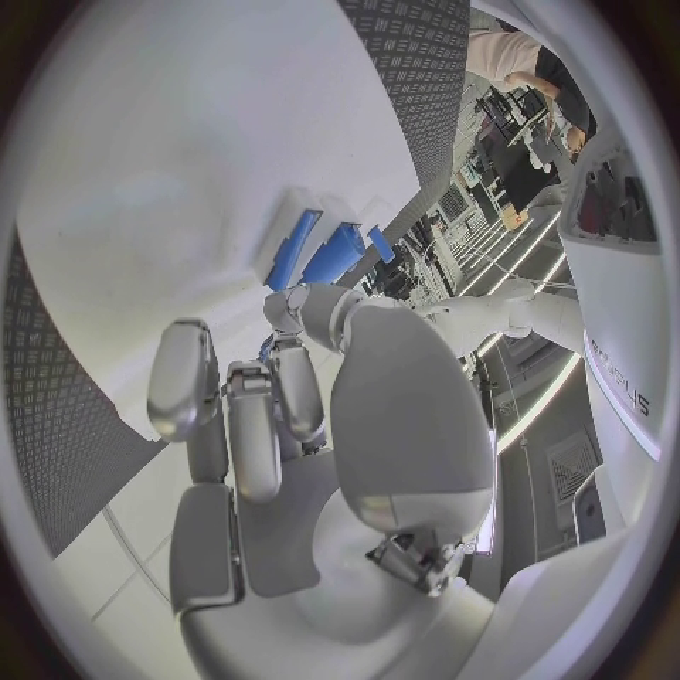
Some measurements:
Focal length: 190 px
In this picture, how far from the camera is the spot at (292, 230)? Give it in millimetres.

Around 96 mm

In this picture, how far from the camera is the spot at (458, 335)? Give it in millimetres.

Around 363 mm

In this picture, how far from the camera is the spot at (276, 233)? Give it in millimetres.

Around 100 mm

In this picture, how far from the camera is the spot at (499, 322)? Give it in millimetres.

Around 335 mm

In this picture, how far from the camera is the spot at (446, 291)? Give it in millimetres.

Around 773 mm

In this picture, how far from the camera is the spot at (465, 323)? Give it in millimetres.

Around 356 mm

